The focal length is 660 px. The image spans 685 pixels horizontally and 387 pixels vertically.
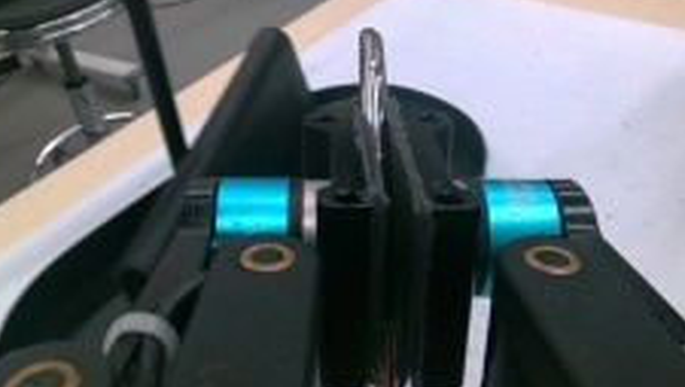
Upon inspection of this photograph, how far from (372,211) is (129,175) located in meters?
0.413

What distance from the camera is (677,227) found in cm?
35.8

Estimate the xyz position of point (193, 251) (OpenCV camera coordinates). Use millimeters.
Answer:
(-19, 7, 84)

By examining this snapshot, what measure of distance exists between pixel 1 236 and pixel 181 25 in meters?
1.758

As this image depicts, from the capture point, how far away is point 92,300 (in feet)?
1.173

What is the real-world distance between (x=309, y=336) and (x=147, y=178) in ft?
1.381

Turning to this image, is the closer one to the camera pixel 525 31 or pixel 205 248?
pixel 205 248

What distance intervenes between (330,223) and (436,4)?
54.3cm

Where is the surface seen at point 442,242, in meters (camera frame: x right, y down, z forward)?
(0.012, 0.006, 0.082)

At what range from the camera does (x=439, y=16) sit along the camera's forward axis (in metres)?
0.573

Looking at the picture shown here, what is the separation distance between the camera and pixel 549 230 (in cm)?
8.6

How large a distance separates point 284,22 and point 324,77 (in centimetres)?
155.0

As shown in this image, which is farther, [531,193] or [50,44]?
[50,44]

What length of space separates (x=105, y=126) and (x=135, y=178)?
96.5 cm

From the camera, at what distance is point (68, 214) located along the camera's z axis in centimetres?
43.9

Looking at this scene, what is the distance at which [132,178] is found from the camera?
464mm

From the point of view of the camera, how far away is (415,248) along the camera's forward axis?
0.276 feet

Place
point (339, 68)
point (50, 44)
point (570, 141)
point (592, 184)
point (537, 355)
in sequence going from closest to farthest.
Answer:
1. point (537, 355)
2. point (592, 184)
3. point (570, 141)
4. point (339, 68)
5. point (50, 44)

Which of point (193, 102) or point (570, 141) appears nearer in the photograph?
point (570, 141)

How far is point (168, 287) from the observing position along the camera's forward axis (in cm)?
7.7

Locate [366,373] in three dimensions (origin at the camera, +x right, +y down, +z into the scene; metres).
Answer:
(0.003, 0.024, 0.092)

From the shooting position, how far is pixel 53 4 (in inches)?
40.05

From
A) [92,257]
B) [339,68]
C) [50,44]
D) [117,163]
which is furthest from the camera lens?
[50,44]
